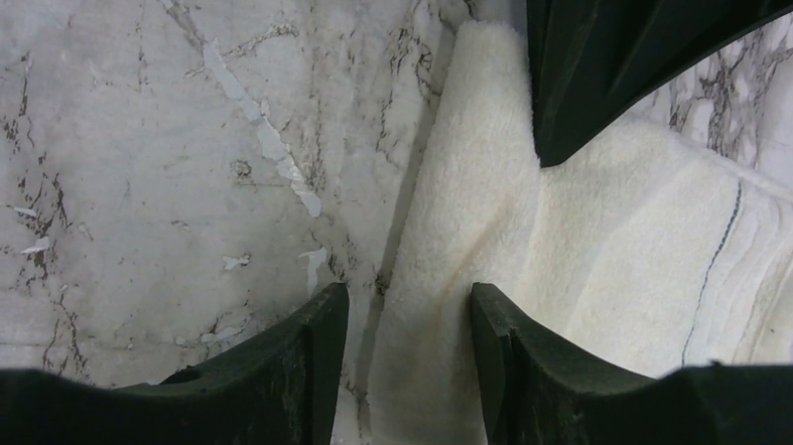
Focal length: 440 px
- Would the gripper still be short of the towel near [657, 253] after advancing 2.6 cm in the direction it points?
(A) No
(B) Yes
- B
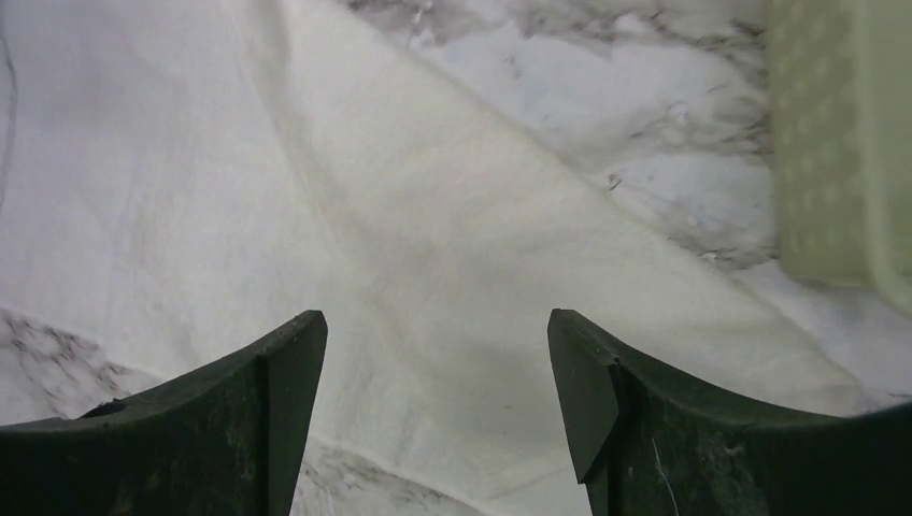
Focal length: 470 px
- Would the gripper still be short of the basket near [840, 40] after advancing 10 cm in the direction it points?
(A) Yes
(B) No
- B
